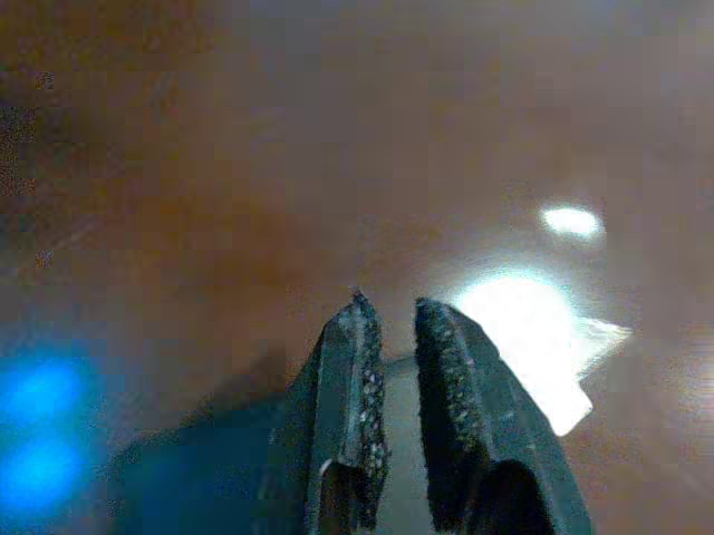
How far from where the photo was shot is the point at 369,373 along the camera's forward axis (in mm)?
79

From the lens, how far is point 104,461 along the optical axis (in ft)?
0.363

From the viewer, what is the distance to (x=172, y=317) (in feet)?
0.416

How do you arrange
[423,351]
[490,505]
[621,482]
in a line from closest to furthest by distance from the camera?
[490,505] → [423,351] → [621,482]

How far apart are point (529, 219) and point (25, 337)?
15.6 centimetres

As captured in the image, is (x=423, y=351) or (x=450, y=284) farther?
(x=450, y=284)

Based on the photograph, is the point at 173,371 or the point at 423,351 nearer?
the point at 423,351

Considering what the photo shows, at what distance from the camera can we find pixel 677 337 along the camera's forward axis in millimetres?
141

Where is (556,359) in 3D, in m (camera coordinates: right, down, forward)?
(0.060, 0.029, 0.133)

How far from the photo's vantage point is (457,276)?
139 millimetres

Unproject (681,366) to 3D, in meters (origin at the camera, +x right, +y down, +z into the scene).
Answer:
(0.101, 0.032, 0.137)

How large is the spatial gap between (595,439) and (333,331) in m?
0.087

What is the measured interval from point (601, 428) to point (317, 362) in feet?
0.305

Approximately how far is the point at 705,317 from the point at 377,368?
0.417 feet

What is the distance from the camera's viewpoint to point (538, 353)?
13.4 centimetres

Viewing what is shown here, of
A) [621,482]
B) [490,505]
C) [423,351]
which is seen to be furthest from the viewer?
[621,482]

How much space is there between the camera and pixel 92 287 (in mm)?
128

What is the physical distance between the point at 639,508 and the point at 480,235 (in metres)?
0.086

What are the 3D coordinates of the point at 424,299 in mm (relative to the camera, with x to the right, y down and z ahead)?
(16, 9, 103)

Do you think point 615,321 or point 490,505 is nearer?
point 490,505

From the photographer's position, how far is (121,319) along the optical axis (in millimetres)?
125

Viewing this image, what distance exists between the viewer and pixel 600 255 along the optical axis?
5.89 inches

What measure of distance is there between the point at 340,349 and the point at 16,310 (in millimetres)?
100
